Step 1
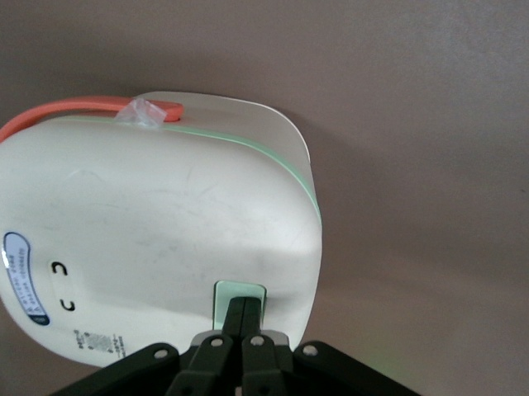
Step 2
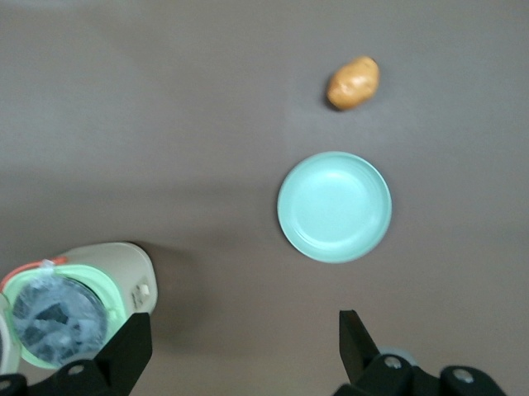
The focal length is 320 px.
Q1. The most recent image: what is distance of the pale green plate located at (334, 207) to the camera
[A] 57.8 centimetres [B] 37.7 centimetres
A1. A

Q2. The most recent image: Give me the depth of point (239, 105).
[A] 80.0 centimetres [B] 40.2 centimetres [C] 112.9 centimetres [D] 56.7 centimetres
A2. D

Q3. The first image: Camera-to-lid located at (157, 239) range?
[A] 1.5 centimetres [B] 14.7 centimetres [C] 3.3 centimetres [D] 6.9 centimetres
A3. B

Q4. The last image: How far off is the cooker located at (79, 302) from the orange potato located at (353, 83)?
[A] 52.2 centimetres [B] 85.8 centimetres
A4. A

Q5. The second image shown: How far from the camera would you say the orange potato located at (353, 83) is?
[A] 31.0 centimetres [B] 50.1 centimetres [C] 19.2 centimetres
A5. B

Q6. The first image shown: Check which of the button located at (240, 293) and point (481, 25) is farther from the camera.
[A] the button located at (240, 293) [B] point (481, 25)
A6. B

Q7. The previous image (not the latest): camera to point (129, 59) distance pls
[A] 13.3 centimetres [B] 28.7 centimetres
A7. B

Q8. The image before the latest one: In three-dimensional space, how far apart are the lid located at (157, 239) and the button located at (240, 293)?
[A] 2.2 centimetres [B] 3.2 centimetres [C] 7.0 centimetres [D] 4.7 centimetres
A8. D

